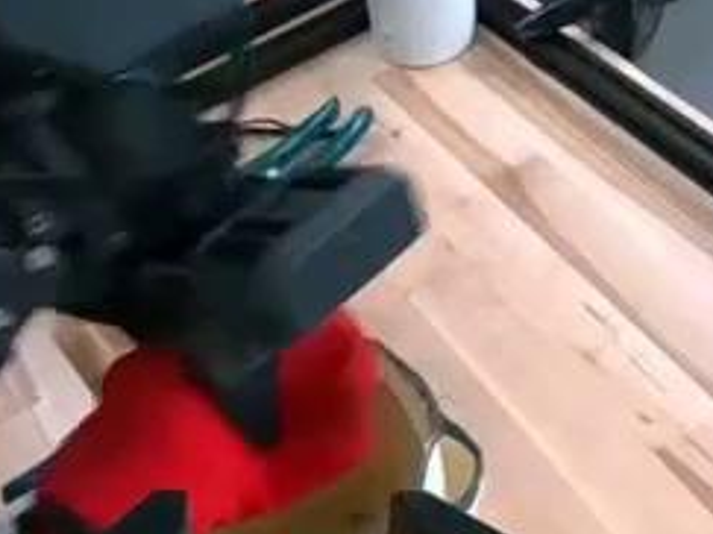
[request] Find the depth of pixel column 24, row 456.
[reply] approx. 53.6 centimetres
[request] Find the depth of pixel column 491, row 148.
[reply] approx. 65.6 centimetres
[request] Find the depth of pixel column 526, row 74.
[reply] approx. 69.9 centimetres
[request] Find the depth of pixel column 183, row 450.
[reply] approx. 28.4 centimetres
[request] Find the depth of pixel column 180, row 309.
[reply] approx. 24.6 centimetres
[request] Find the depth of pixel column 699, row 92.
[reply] approx. 192.5 centimetres
